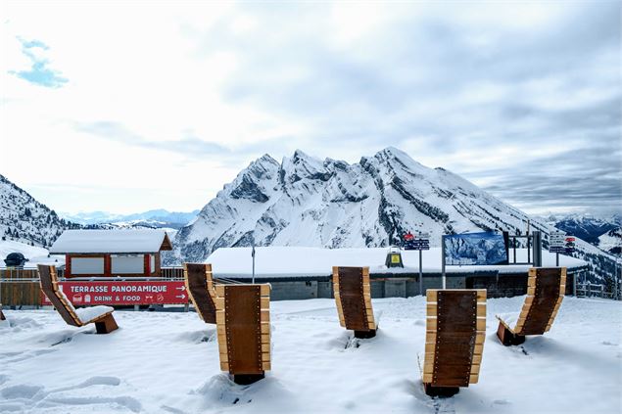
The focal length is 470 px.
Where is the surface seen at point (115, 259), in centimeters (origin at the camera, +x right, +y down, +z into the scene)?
(-906, 245, 2181)

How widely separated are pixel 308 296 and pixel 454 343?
1855 centimetres

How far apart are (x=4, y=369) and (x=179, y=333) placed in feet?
10.3

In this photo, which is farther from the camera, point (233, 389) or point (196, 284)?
point (196, 284)

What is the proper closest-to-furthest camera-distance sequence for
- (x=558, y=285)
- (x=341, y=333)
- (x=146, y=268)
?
(x=558, y=285) → (x=341, y=333) → (x=146, y=268)

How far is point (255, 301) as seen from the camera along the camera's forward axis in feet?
20.7

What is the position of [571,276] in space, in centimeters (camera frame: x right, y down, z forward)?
(1429, 381, 2586)

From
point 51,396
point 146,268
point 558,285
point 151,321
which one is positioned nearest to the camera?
point 51,396

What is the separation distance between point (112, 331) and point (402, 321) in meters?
6.42

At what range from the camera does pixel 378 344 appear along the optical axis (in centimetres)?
830

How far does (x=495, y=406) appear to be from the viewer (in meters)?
5.58

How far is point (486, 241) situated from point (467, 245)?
0.77 m

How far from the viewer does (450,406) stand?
5605 millimetres

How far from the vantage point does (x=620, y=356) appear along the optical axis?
282 inches

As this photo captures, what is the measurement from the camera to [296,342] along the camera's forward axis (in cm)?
880

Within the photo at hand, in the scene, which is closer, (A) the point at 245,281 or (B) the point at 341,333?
(B) the point at 341,333

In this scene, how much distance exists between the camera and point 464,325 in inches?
224

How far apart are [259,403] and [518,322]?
14.9 feet

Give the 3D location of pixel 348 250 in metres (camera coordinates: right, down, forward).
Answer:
(2.52, 2.92, 31.91)

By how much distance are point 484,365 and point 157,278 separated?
13.5 metres

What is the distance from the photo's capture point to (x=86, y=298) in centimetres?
1648

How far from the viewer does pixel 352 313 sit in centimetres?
862

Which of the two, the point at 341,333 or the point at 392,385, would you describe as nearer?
the point at 392,385
